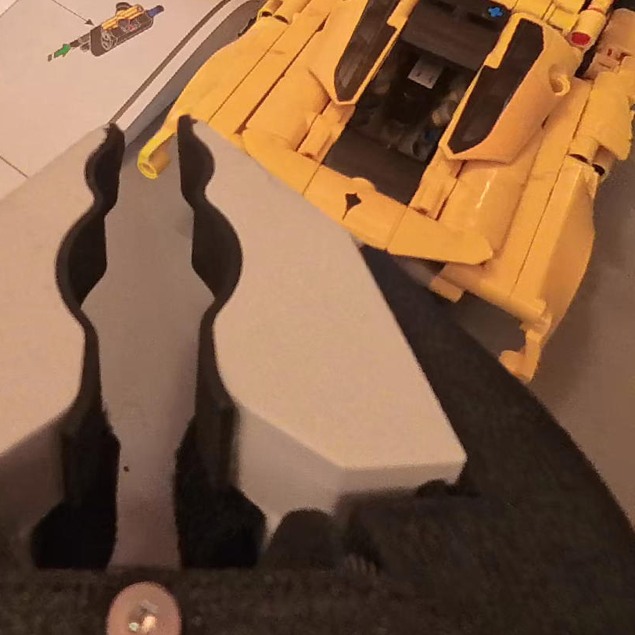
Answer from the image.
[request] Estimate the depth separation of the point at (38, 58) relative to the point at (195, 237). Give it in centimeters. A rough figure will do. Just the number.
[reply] 9
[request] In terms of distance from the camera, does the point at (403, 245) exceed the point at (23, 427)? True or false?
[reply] True
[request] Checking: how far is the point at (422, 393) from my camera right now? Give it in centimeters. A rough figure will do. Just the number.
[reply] 8
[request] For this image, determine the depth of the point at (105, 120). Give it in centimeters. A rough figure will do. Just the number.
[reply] 20
